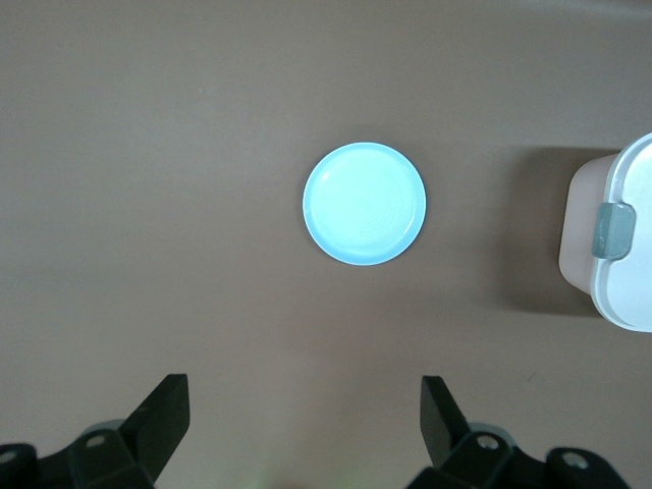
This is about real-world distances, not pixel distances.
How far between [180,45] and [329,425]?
2.163ft

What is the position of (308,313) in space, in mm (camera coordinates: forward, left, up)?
(649, 34, -106)

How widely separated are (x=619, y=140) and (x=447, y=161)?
253mm

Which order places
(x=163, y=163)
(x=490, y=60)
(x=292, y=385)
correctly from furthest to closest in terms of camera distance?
(x=292, y=385) > (x=163, y=163) > (x=490, y=60)

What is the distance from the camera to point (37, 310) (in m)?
0.676

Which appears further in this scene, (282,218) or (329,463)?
(329,463)

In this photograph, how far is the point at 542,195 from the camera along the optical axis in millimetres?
599

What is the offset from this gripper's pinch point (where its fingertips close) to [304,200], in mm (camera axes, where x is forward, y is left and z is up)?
(446, 28, 137)

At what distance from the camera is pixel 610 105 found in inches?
22.60

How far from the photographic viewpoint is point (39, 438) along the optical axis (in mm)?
714

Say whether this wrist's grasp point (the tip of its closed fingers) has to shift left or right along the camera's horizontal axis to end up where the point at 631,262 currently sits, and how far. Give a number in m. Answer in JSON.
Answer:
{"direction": "right", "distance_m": 0.363}

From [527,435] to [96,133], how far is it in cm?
86.4

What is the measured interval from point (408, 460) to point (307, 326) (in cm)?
29.7

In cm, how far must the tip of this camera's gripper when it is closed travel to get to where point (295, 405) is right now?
55.4

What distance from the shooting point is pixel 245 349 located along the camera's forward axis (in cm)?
66.5

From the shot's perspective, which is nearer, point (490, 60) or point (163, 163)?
point (490, 60)

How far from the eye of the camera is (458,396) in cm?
65.6

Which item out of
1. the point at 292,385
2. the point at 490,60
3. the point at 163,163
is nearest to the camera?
the point at 490,60

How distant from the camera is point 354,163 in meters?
0.597

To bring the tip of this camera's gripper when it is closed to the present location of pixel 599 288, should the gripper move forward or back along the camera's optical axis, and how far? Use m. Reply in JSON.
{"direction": "forward", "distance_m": 0.304}

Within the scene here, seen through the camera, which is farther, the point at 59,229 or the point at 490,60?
the point at 59,229

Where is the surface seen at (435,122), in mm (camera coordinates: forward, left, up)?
(592, -160, 190)

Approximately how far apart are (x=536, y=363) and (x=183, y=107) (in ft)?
2.282

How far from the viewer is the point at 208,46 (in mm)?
594

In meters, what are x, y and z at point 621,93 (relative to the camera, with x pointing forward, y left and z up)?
(0.571, -0.427, 0.227)

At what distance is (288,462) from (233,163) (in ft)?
1.711

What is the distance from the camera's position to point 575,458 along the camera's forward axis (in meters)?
0.095
